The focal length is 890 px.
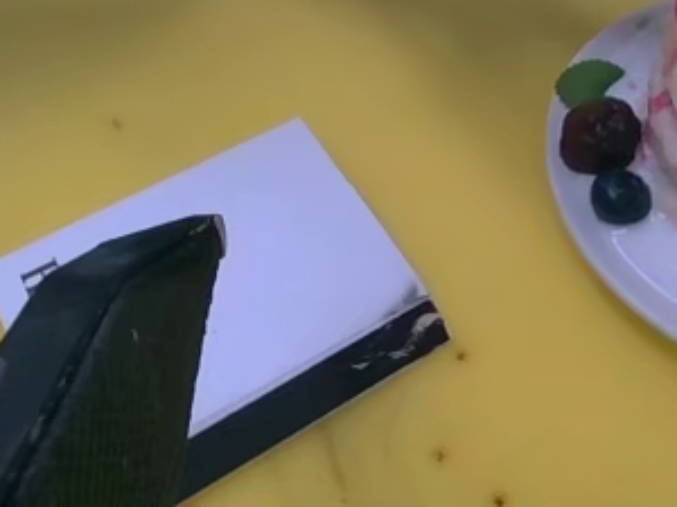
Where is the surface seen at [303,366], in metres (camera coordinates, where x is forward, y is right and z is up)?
(0.200, -0.007, -0.024)

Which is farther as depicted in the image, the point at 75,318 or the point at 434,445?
the point at 434,445

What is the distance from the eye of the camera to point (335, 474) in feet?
0.64

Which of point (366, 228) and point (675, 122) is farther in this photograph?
point (366, 228)

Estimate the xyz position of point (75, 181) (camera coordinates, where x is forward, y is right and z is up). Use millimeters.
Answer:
(244, -69, 20)

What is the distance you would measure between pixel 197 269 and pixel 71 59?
191 millimetres

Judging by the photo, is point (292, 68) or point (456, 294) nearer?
point (456, 294)

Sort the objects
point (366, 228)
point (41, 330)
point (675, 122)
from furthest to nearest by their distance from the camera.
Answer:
1. point (366, 228)
2. point (675, 122)
3. point (41, 330)

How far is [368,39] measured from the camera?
26.1 cm

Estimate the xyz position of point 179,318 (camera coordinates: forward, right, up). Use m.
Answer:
(0.094, -0.016, -0.006)

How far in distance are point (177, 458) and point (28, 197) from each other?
0.540 feet

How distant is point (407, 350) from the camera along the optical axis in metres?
0.20

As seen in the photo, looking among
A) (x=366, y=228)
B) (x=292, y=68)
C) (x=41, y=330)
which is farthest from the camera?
(x=292, y=68)

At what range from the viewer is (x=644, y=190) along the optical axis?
0.660 feet

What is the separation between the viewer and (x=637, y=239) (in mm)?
201

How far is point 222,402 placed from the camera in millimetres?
197

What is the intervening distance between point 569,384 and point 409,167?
71mm

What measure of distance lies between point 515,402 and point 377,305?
0.04m

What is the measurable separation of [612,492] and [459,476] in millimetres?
32

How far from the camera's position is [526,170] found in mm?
230

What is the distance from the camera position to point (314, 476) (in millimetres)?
196

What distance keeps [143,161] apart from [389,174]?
0.07m

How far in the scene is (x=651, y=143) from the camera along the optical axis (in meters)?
0.20
